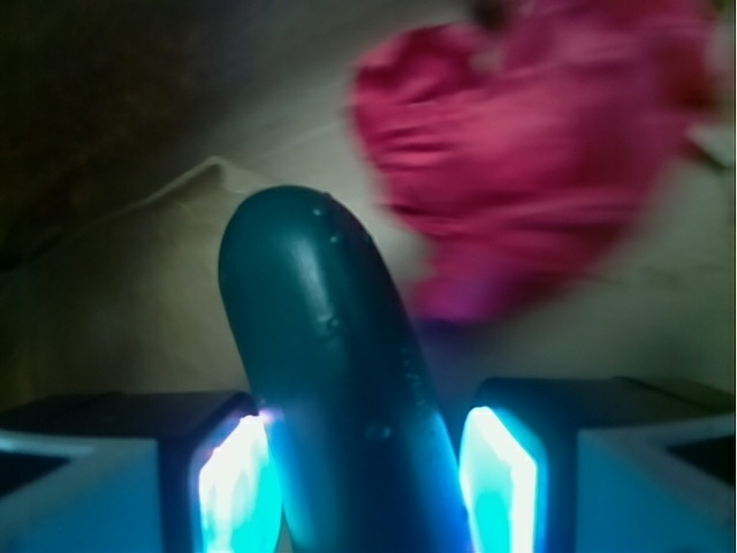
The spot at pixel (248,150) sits 4.0 inches from the camera.
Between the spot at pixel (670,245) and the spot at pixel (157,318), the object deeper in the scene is the spot at pixel (157,318).
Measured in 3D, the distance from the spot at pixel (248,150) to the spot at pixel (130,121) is 1.2 inches.
